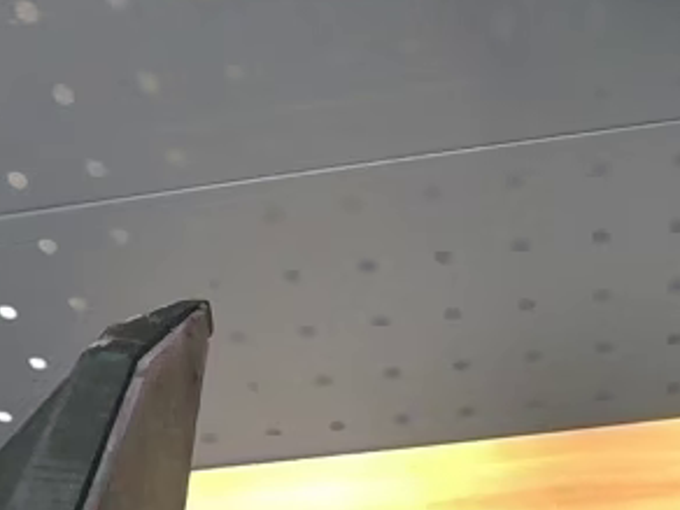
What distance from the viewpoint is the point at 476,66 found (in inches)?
9.43

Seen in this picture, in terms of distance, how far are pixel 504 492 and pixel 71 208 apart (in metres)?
0.168

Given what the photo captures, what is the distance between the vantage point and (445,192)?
10.34 inches

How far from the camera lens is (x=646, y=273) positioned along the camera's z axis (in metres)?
0.275

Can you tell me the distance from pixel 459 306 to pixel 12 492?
215 millimetres

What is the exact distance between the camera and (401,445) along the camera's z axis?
0.327 meters

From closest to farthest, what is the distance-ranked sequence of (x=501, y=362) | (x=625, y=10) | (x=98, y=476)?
(x=98, y=476) < (x=625, y=10) < (x=501, y=362)

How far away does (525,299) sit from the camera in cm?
28.3

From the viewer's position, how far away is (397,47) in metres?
0.239

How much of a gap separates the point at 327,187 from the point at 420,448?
0.115 meters

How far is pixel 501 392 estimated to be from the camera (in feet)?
1.008

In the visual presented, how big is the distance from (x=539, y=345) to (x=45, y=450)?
8.87 inches

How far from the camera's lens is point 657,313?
28.3cm

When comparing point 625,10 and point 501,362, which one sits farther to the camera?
point 501,362

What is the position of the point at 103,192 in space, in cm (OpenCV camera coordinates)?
(-6.7, -1.8, 27.1)

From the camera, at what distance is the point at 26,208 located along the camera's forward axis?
27.6cm

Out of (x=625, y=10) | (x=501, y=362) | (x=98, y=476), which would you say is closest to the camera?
(x=98, y=476)

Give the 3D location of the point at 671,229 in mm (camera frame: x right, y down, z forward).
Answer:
(97, -8, 265)

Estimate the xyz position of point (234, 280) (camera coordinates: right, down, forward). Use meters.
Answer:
(-0.032, 0.008, 0.286)

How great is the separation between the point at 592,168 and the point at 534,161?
0.055ft

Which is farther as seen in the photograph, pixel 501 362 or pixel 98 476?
pixel 501 362

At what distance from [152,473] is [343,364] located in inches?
8.09
